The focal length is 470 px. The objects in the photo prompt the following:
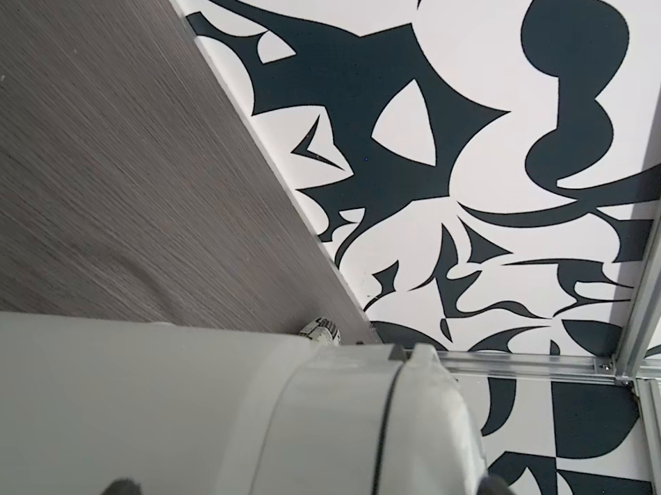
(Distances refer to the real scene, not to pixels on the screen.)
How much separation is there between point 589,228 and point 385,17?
1.220 feet

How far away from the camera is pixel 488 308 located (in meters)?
0.805

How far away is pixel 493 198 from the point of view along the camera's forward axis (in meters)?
0.578

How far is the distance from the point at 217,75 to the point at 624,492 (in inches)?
34.37

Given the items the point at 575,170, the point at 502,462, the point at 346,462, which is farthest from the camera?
the point at 502,462

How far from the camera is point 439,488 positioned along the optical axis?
9.6cm

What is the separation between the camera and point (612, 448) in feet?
2.761

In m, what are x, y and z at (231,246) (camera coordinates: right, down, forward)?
(-0.095, -0.001, 0.435)

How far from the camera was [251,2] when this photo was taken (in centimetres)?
40.0

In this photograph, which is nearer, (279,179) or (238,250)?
(238,250)

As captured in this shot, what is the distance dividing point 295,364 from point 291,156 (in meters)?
0.455

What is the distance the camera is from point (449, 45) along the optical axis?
1.367ft

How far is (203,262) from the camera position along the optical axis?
39.4 centimetres

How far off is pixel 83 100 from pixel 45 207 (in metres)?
0.072

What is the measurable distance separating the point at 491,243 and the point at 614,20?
0.315m

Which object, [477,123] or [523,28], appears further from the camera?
[477,123]

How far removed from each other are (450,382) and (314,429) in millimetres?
36

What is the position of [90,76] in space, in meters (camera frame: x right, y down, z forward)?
(-0.156, -0.104, 0.289)

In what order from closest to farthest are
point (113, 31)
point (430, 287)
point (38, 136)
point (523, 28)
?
point (38, 136) → point (113, 31) → point (523, 28) → point (430, 287)

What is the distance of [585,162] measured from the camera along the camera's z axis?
1.672ft

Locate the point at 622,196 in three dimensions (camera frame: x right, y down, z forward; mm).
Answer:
(322, -53, 546)

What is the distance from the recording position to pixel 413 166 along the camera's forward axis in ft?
1.792

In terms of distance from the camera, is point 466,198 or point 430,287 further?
point 430,287
